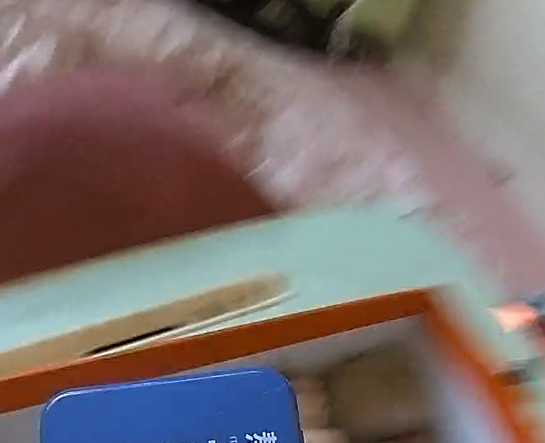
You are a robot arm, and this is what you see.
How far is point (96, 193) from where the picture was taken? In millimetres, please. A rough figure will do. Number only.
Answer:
271
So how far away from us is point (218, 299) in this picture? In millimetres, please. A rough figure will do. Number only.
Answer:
267
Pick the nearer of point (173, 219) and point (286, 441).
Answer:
point (286, 441)
